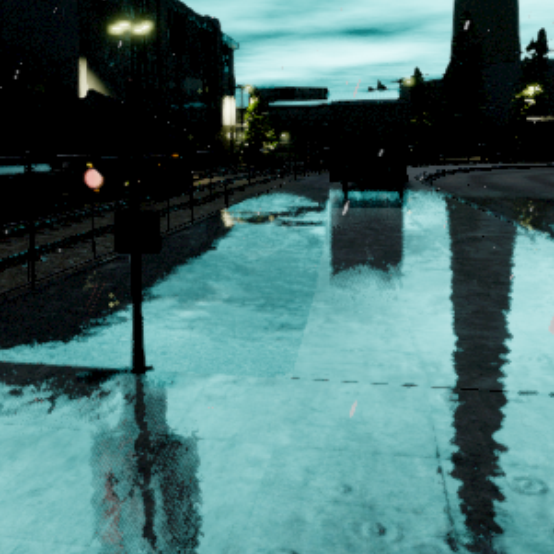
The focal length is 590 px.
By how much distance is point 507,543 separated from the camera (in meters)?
3.53

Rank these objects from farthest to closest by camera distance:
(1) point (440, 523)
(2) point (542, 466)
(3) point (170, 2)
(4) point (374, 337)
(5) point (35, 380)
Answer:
(3) point (170, 2) > (4) point (374, 337) > (5) point (35, 380) > (2) point (542, 466) > (1) point (440, 523)

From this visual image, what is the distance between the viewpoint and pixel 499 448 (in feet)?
14.8

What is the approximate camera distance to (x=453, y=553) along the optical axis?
3.45 metres

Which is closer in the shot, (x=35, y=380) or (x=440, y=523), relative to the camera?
(x=440, y=523)

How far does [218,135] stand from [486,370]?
65.8m

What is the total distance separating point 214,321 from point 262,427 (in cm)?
411

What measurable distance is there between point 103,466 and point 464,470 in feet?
8.04

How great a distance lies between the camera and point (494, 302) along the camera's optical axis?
8279mm

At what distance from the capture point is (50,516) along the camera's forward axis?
12.3 feet

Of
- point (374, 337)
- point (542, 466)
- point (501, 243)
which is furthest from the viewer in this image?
point (501, 243)

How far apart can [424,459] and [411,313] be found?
3.58 metres

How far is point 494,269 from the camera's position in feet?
34.0

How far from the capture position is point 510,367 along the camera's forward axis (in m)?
6.00

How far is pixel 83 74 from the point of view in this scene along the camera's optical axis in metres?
35.4

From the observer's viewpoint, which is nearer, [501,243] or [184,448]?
[184,448]

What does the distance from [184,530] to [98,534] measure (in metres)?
0.49

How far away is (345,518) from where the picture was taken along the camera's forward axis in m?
3.74

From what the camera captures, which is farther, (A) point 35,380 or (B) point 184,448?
(A) point 35,380

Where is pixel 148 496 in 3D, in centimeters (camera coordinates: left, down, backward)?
(82, 134, -396)

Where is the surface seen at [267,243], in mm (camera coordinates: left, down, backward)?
(262, -956, -15376)

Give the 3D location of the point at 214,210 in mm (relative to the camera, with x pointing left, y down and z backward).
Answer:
(2259, -2472, -20826)

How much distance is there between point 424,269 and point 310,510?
7.18 metres
